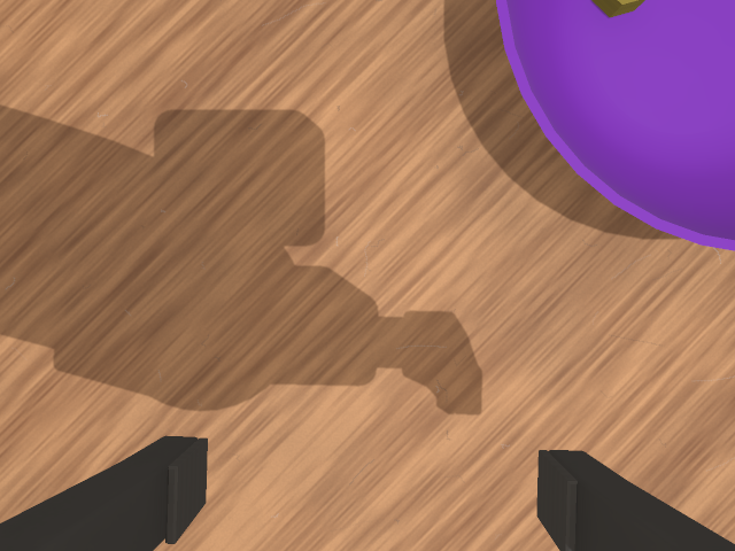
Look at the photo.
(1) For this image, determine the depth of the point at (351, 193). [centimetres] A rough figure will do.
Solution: 18 cm
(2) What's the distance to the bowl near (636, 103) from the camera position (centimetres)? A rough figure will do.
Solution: 17 cm
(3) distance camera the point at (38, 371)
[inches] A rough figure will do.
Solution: 7 in
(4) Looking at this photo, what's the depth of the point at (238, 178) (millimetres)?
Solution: 175 mm
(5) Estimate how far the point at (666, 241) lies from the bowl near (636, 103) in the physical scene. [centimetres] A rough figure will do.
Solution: 5 cm
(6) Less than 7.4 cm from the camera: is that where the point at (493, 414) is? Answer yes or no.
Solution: No
